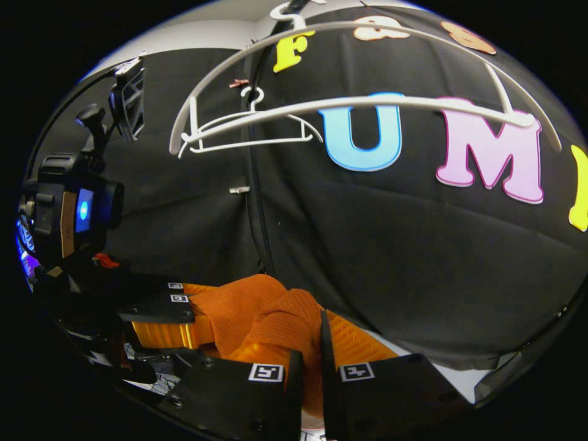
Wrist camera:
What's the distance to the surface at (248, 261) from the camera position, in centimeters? around 116 cm
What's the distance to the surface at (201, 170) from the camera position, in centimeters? around 85 cm
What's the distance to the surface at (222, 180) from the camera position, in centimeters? around 92 cm
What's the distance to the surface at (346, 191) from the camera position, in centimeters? around 70 cm
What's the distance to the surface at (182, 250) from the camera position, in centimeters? around 89 cm
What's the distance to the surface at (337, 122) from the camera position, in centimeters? around 61 cm
